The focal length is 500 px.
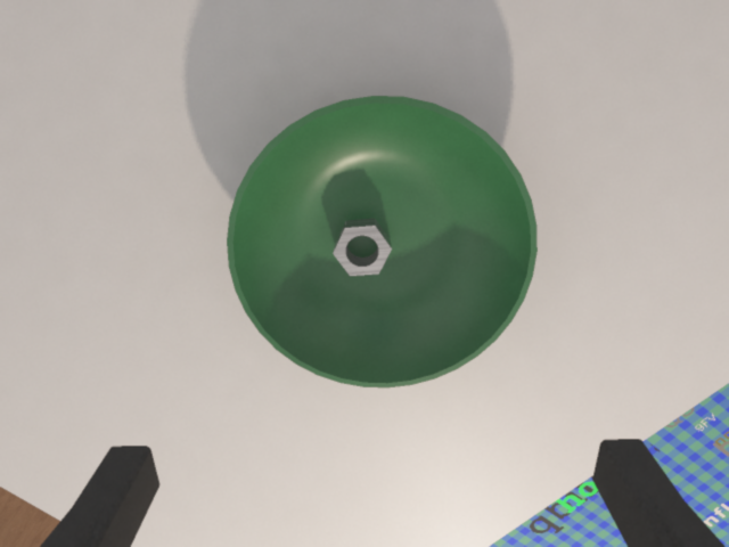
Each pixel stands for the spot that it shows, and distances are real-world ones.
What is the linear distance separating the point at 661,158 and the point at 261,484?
0.31 meters

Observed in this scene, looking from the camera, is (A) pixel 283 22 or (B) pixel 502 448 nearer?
(A) pixel 283 22

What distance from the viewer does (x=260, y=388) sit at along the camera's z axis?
0.994 feet

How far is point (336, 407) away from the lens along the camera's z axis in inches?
12.12

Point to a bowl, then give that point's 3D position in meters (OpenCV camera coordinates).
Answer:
(429, 225), at (0.034, -0.025, 0.258)

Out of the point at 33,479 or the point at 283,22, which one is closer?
the point at 283,22

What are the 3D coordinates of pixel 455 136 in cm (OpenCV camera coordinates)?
(4.0, -6.1, 21.9)

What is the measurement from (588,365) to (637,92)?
152 mm

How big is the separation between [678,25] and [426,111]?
125 millimetres

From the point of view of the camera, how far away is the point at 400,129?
0.23 meters

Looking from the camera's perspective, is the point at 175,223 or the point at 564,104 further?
the point at 175,223

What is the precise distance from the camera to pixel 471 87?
236 millimetres

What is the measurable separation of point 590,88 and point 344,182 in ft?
0.41

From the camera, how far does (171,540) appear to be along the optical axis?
13.93 inches

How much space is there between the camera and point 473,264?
258 millimetres

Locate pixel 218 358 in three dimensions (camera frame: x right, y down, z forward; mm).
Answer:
(-87, 50, 295)

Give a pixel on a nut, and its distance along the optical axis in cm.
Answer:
[358,262], 25.7 cm

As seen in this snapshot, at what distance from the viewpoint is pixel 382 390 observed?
0.993 feet

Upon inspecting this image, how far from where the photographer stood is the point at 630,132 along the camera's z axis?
243mm
